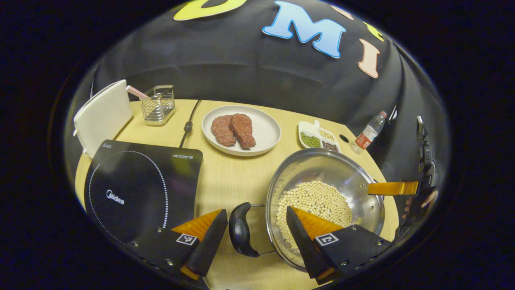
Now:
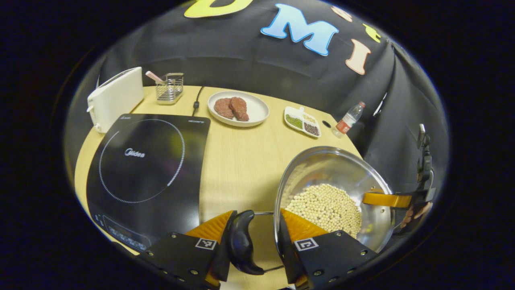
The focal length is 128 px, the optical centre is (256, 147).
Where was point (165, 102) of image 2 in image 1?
[153, 122]
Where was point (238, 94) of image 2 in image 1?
[241, 108]
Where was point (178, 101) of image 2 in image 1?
[168, 121]
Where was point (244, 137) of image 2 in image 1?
[251, 170]
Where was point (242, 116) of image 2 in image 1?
[247, 141]
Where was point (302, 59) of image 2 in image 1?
[312, 62]
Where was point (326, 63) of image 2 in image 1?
[338, 67]
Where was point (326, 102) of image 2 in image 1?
[340, 111]
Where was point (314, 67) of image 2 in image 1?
[327, 71]
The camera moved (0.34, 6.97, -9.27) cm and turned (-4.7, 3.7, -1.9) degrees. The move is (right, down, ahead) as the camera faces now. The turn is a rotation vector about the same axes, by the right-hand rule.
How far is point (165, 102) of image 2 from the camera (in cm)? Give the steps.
In image 1: (153, 122)
Lens distortion: too large to triangulate
Depth by eye ~ 36.6 cm
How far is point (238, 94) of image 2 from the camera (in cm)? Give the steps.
In image 1: (241, 108)
Lens distortion: too large to triangulate
Depth by eye ~ 50.9 cm
